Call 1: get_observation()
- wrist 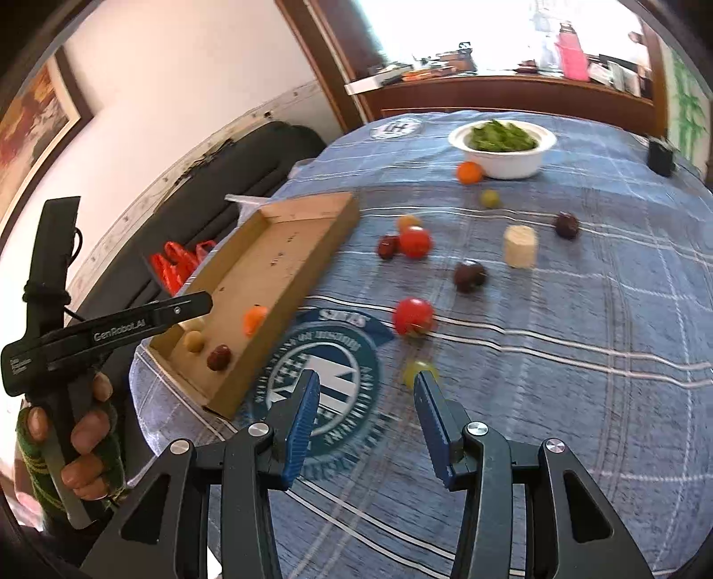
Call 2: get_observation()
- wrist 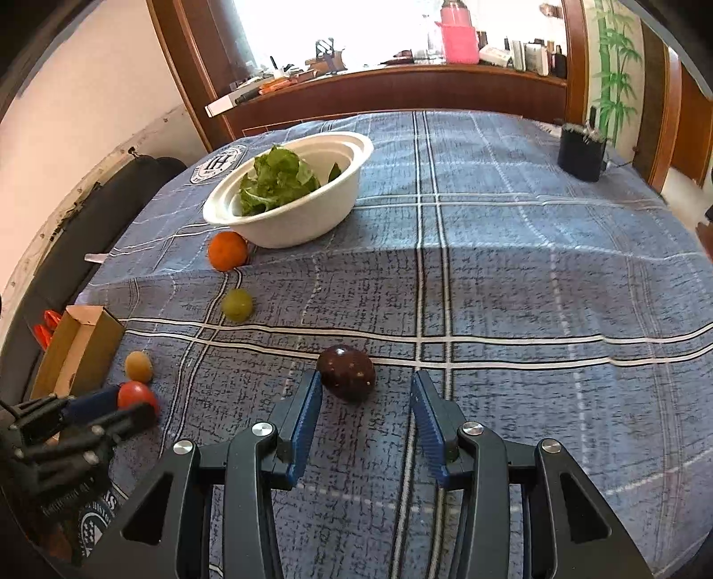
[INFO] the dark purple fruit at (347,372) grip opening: 2.9 cm.
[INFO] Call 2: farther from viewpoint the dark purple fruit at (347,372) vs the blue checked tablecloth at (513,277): The blue checked tablecloth.
